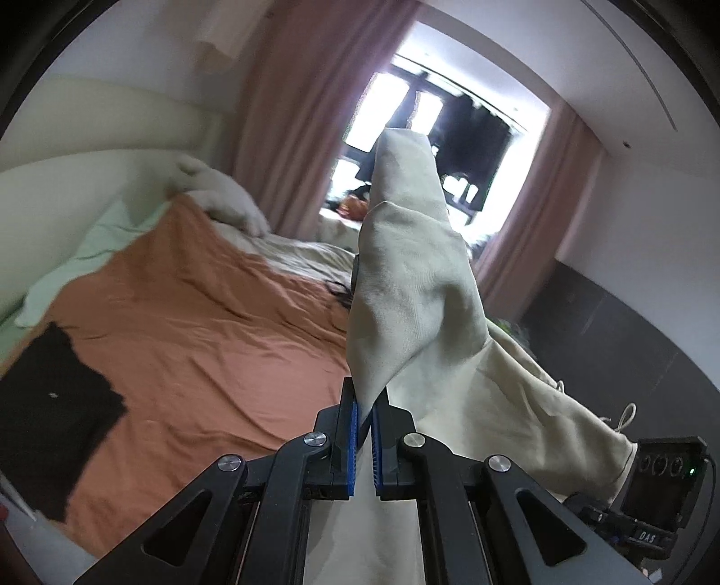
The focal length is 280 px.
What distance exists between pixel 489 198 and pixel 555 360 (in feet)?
4.445

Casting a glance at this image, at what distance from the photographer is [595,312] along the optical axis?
4.540 feet

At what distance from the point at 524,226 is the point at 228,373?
190.9 centimetres

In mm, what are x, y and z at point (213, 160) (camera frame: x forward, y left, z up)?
(1330, 904, 927)

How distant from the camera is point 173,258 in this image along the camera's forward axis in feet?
2.413

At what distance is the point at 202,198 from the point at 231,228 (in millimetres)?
194

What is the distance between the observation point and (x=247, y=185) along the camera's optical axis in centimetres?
143.0

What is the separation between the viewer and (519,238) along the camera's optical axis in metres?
1.644

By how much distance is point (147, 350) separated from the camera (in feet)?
1.701

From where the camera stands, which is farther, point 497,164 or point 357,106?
point 497,164

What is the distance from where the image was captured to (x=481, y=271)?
1.782 meters

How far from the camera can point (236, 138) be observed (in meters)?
1.269

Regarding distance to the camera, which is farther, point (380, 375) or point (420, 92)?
point (420, 92)

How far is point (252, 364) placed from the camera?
674mm

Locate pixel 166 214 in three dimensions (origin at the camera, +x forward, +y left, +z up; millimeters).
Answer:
(741, 673, 340)

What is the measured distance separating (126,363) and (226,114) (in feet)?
5.005
